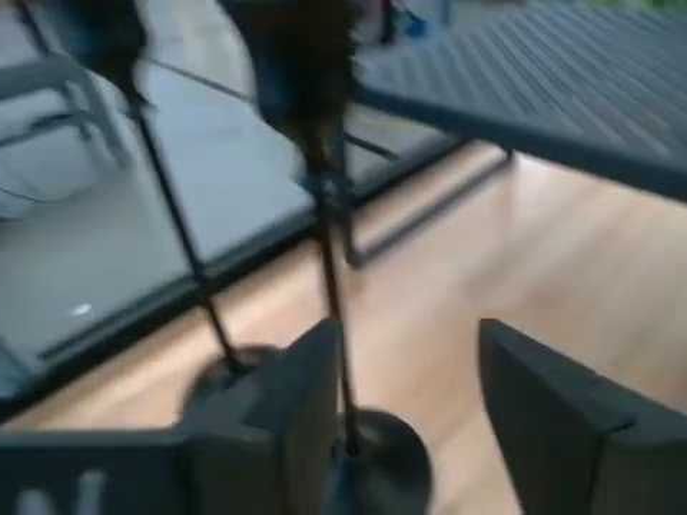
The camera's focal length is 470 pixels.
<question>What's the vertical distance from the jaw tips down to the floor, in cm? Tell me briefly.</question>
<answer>The tips are 12.9 cm up.</answer>
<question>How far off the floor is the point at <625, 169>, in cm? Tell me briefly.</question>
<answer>It's 13.0 cm up.</answer>
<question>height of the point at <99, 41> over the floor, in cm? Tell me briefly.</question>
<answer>Its height is 18.4 cm.</answer>
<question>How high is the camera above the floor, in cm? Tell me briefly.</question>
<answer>The camera is at 21.5 cm.</answer>
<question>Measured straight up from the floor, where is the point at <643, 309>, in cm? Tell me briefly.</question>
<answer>Its height is 0.0 cm.</answer>
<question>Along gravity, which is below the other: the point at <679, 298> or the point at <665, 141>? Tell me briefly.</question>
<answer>It's the point at <679, 298>.</answer>
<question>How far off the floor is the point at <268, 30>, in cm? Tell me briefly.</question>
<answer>Its height is 19.4 cm.</answer>
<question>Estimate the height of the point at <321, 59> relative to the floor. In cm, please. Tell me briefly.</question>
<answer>Its height is 18.8 cm.</answer>
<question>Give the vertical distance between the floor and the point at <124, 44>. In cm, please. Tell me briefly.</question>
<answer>It's 18.2 cm up.</answer>
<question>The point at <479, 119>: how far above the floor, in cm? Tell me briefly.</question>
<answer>It's 13.2 cm up.</answer>
